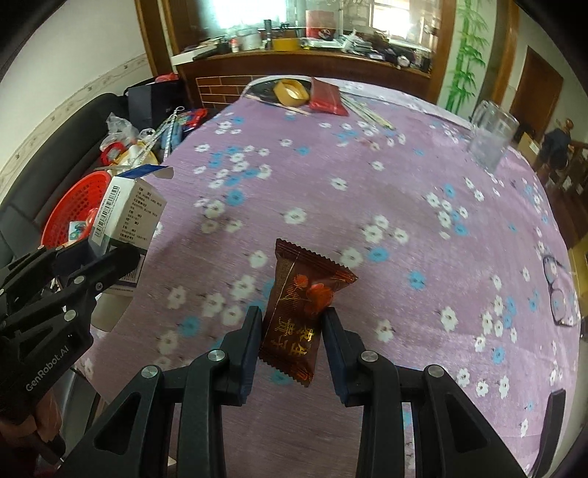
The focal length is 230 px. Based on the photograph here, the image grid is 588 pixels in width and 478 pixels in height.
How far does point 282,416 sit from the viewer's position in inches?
6.07

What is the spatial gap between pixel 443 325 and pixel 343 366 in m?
0.182

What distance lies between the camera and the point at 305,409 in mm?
158

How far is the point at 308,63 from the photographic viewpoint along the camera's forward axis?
60.9 cm

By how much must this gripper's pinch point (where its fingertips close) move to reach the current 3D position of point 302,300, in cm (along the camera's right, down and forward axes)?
(0.5, -1.2, -1.3)

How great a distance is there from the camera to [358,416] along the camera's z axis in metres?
0.150

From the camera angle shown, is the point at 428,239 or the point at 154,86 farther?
the point at 154,86

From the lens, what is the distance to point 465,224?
25.6cm

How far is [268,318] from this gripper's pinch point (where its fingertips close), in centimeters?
1.8

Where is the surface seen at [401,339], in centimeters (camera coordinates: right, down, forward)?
(10.6, 8.1, 18.4)

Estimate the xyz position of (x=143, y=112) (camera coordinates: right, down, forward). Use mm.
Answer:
(-748, -720, 798)

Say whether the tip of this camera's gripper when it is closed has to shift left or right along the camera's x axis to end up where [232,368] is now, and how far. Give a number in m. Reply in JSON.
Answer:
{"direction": "left", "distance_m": 0.022}

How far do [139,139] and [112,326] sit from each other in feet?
3.493

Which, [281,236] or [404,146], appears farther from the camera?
[404,146]

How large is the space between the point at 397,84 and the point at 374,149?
534 mm

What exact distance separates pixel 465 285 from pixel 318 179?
23.7 centimetres

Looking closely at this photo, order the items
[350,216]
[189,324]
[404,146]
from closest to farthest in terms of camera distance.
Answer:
[189,324]
[350,216]
[404,146]

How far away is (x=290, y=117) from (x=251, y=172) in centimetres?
19.5

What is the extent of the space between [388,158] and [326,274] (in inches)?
11.74

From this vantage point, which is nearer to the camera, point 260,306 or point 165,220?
point 260,306

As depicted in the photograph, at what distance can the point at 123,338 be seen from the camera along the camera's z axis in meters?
0.187

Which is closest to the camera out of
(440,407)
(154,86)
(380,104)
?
(440,407)

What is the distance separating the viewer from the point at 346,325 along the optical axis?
19.6 centimetres

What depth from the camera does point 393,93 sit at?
47.3cm

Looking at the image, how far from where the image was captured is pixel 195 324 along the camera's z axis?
20.0 cm

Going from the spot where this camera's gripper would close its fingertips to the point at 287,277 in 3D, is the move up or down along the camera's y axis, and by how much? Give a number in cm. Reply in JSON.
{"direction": "up", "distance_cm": 2.4}

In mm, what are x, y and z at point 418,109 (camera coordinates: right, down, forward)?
(360, -405, 459)
